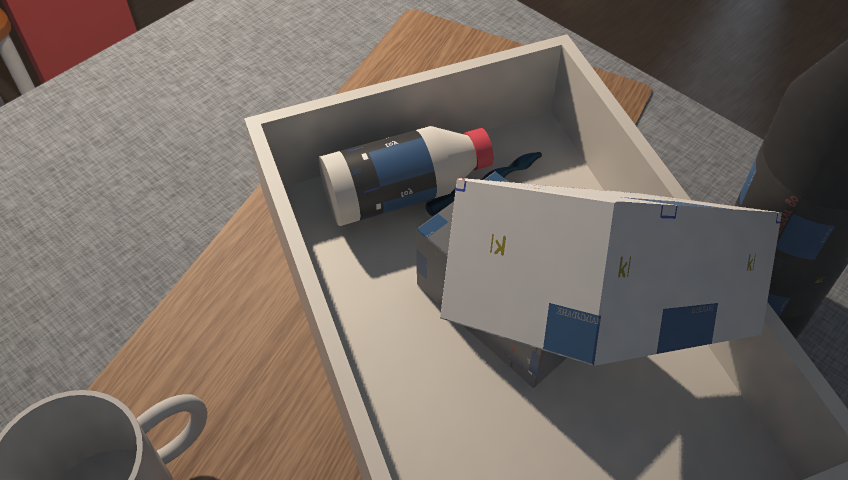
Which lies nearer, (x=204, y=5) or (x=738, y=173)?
(x=738, y=173)

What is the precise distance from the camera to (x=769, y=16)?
221.7cm

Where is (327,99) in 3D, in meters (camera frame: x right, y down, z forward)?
(-0.071, -0.104, 0.621)

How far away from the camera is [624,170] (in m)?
0.619

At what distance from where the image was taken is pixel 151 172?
2.237 ft

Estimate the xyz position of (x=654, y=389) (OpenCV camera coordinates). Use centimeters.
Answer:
(15.2, 9.9, 55.6)

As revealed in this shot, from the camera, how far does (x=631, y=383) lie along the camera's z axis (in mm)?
559

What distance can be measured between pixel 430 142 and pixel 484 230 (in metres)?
0.229

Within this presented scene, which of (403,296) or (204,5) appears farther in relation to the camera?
(204,5)

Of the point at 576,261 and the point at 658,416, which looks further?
the point at 658,416

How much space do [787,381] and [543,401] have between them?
148 millimetres

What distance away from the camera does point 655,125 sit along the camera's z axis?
2.332ft

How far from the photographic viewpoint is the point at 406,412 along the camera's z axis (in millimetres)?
547

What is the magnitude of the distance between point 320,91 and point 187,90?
4.60 inches

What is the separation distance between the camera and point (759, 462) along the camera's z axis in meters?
0.526

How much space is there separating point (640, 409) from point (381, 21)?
441mm

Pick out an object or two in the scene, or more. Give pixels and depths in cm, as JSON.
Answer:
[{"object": "mug", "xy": [94, 438], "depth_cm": 51.5}]

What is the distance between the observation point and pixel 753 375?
53.3 cm
